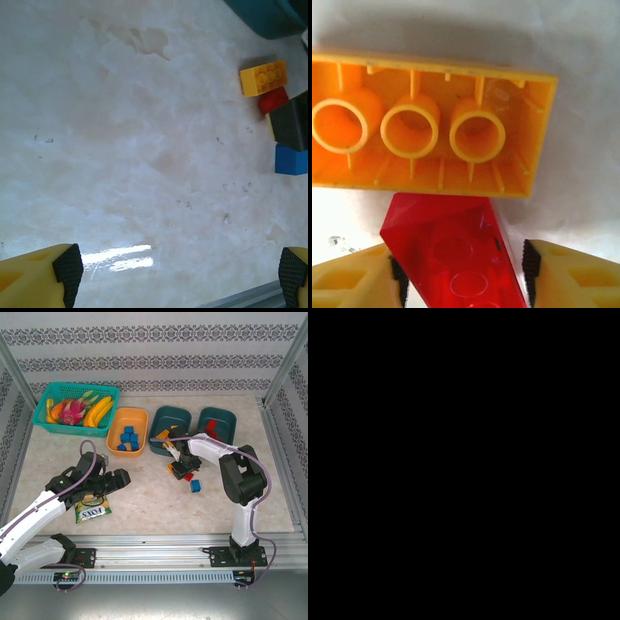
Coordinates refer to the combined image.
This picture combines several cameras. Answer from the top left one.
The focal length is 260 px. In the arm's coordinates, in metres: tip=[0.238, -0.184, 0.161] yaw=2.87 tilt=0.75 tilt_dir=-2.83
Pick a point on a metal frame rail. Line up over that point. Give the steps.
Metal frame rail: at (270, 304)
Where the gripper would land: (67, 193)
Offset right in the picture ≈ 0.294 m
Offset up in the picture ≈ -0.205 m
Picture right, in the arm's axes = (cos(yaw), sin(yaw)) = (cos(2.87), sin(2.87)) = (-0.963, 0.268)
Picture up, in the arm's axes = (-sin(yaw), cos(yaw)) = (-0.268, -0.963)
Move = offset right × picture right + offset up × picture up = 0.294 × (-0.963, 0.268) + (-0.205) × (-0.268, -0.963) = (-0.228, 0.276) m
Target = tip + move = (0.238, -0.184) + (-0.228, 0.276) = (0.010, 0.092) m
Length of the move = √((-0.228)² + 0.276²) = 0.358 m
Lined up already (within 0.02 m)? 0.358 ≥ 0.02, so no
